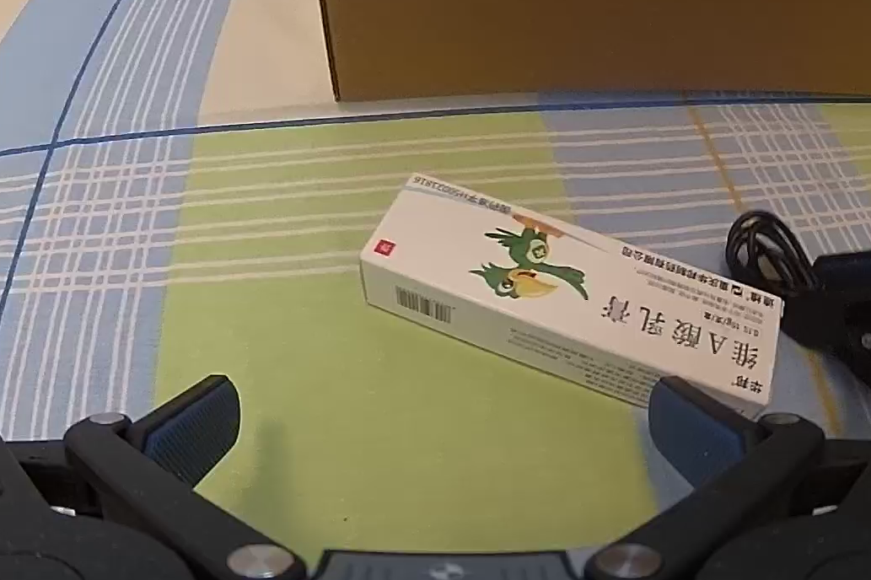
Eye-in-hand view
Input: Is the carton near (572, 303) narrow enough for the fingers, given they open to 10 cm?
Output: Yes
Input: camera fixed. does the carton near (572, 303) move left or right to get centred horizontally?
Output: left
